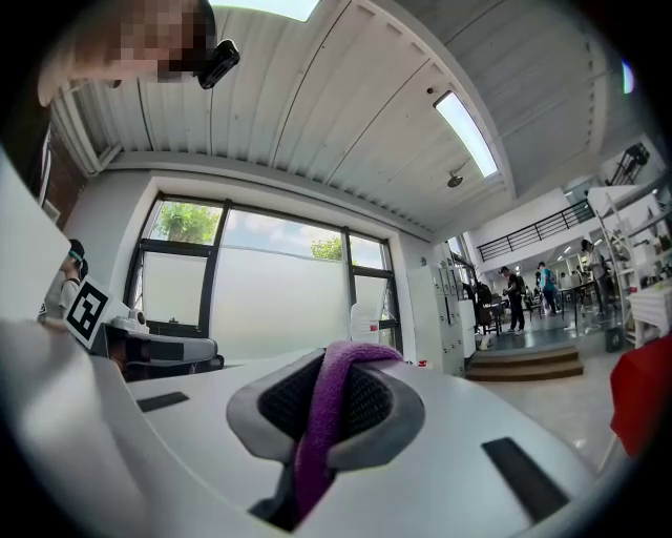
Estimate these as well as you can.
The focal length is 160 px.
which of the spot at (323,280) and the purple cloth at (327,415) does the camera see from farther away
=> spot at (323,280)
please estimate depth for the spot at (422,180)
In m, please.
=> 1.87
I'd like to know the distance between the purple cloth at (327,415) and the spot at (441,294). In m, please.
=> 2.57
